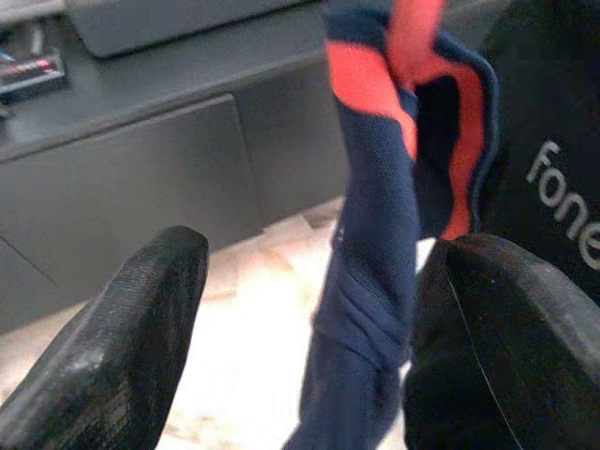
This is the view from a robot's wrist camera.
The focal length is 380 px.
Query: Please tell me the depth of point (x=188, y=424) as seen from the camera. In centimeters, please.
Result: 77.8 cm.
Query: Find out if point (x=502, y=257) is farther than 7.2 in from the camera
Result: No.
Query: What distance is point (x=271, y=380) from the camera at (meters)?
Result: 0.811 m.
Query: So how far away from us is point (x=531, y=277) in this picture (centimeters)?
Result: 6.8 cm.
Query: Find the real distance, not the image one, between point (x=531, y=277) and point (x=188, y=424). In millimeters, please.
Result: 857 mm.
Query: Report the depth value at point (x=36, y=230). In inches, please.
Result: 22.0 in.
